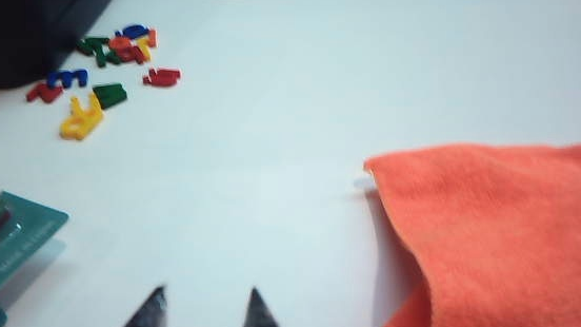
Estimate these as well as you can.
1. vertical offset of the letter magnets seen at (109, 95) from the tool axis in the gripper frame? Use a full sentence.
In the end effector's frame, the vertical correction needed to align with the letter magnets seen at (109, 95) is 95mm down.
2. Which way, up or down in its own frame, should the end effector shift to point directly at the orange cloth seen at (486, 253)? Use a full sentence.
In the gripper frame, the vertical direction toward the orange cloth seen at (486, 253) is down.
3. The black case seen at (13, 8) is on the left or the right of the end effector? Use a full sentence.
Compared with the jaws, the black case seen at (13, 8) is off to the left.
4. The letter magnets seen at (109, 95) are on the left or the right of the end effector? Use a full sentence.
Compared with the jaws, the letter magnets seen at (109, 95) are off to the left.
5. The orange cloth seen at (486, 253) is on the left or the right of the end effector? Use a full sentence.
Compared with the jaws, the orange cloth seen at (486, 253) is off to the right.
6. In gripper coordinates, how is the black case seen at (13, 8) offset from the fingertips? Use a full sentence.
In the end effector's own frame, reaching the black case seen at (13, 8) takes a move of 183mm left, 30mm down and 306mm forward.
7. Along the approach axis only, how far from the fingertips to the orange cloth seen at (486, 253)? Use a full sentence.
Along where the gripper points, the separation between its tips and the orange cloth seen at (486, 253) is 89mm.
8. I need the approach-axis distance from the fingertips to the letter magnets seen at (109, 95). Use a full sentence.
The remaining forward travel before the fingers are even with the letter magnets seen at (109, 95) is 284mm.
